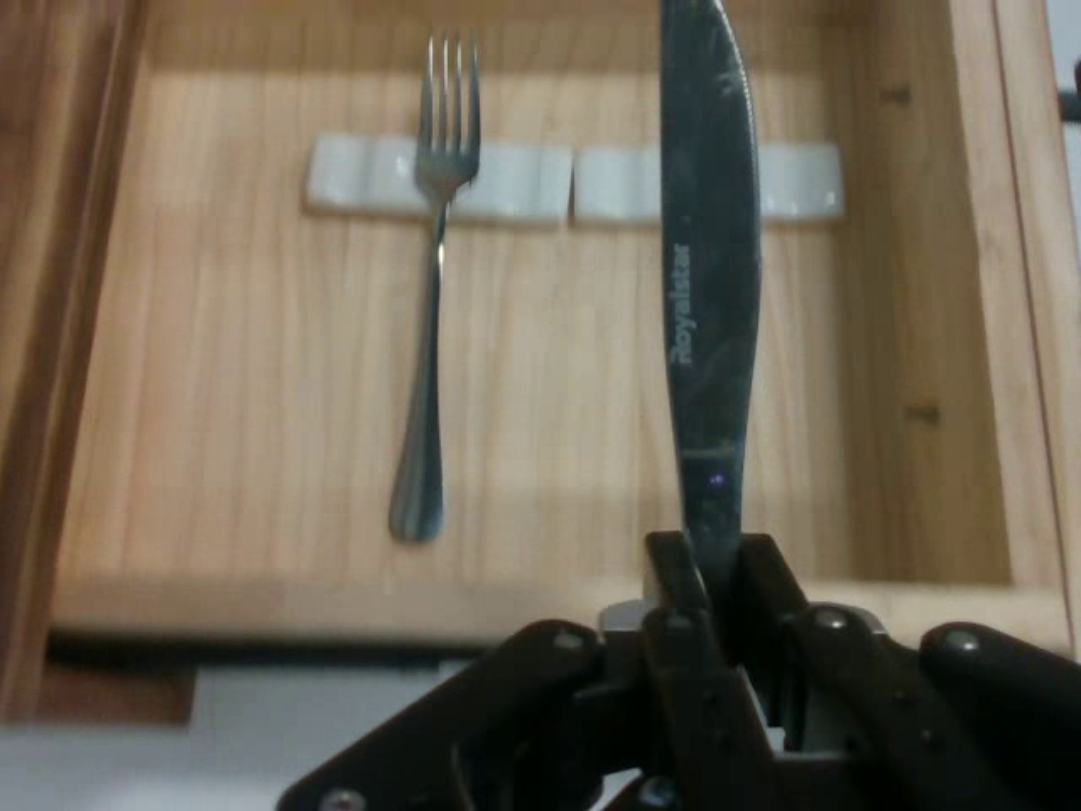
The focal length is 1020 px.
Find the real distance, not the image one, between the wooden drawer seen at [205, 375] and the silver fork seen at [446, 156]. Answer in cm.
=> Best guess: 13.9cm.
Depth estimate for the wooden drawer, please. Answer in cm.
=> Somewhere near 43.4cm.
